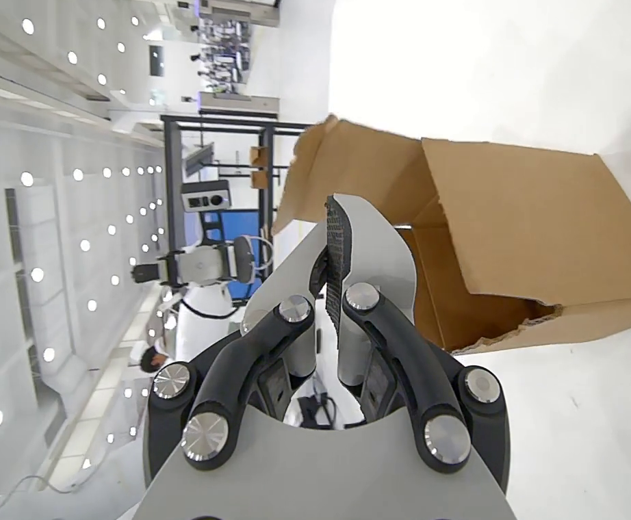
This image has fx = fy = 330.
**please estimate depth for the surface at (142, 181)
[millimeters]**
5757 millimeters

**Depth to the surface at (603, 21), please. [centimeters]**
14.8 centimeters

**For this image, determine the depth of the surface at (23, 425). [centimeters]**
405.4 centimeters

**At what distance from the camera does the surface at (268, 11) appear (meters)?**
3.088 meters

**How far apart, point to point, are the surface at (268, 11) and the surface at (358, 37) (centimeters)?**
347.1 centimeters

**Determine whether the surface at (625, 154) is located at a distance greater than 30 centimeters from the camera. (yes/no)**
No

